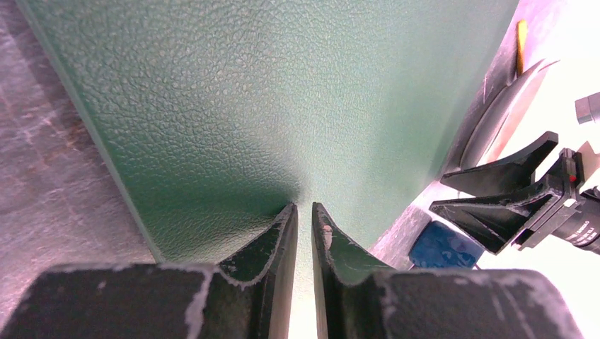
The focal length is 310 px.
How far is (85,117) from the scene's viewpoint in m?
0.068

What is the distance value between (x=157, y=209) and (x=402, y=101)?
14.5 cm

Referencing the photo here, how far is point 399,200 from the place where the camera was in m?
0.286

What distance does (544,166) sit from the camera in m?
0.316

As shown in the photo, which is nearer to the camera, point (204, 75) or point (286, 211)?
point (204, 75)

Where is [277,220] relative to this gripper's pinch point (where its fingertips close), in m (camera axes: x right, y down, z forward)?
(-0.009, 0.001, -0.032)

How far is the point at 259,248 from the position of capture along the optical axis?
0.293ft

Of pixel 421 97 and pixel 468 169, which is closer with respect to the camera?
pixel 421 97

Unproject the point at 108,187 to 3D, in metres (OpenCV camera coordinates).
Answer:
(-0.052, 0.004, 0.080)

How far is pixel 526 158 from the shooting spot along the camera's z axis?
1.047ft

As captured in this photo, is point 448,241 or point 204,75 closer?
point 204,75

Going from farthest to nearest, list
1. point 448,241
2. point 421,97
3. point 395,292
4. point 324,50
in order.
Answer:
1. point 448,241
2. point 421,97
3. point 324,50
4. point 395,292

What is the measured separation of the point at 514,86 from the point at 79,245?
0.437 meters

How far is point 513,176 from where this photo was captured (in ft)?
1.100

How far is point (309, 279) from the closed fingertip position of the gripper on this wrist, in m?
0.095

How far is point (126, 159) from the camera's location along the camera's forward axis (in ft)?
0.258

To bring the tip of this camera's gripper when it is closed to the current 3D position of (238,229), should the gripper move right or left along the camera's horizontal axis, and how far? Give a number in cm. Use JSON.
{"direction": "left", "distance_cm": 2.6}

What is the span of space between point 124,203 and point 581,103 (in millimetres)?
337

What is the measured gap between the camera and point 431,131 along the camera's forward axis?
251mm

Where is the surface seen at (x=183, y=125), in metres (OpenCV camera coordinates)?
(-0.034, -0.013, 0.086)

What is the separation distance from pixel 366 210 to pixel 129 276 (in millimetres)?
208

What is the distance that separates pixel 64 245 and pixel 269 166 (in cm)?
6.9

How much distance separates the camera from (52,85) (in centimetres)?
6.1

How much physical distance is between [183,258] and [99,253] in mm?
32

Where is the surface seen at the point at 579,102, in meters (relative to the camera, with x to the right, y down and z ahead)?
(0.233, -0.058, 0.257)

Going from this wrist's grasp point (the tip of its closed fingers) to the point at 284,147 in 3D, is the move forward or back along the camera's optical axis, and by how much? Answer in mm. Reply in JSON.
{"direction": "back", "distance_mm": 25}

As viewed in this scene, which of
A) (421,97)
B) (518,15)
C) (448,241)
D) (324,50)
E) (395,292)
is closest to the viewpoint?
(395,292)
